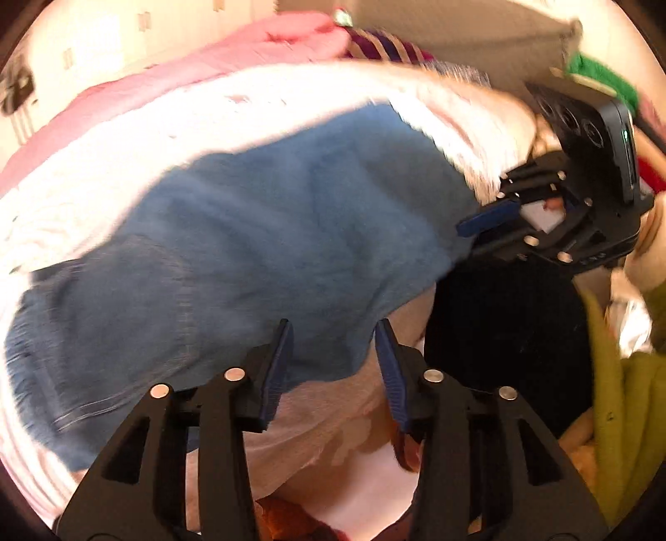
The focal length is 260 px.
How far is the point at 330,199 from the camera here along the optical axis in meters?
0.223

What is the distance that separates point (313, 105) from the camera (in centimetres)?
41.2

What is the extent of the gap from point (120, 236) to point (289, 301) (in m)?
0.186

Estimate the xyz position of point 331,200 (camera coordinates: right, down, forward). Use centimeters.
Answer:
(-0.2, -5.7, 22.2)

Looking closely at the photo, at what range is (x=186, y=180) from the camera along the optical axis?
21.6 centimetres

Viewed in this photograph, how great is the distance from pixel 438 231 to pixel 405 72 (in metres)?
0.939

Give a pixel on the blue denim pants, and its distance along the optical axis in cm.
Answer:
(271, 233), 19.9 cm

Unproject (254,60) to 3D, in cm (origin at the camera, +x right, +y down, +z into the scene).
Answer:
(-27.8, -72.5, 65.7)

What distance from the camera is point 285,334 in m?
0.104

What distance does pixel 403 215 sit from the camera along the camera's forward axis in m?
0.212

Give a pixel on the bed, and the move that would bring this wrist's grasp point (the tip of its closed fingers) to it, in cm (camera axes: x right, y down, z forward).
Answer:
[291, 83], offset (-10.2, -49.0, 38.8)

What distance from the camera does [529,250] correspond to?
0.433ft

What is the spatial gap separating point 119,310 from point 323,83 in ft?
1.987

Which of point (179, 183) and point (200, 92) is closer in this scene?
point (179, 183)

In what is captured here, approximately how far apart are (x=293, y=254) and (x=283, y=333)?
9.4 cm

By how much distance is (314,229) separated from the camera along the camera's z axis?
20.5 centimetres

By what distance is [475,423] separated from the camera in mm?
61

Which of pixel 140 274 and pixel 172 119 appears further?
pixel 172 119

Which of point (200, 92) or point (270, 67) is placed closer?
point (200, 92)
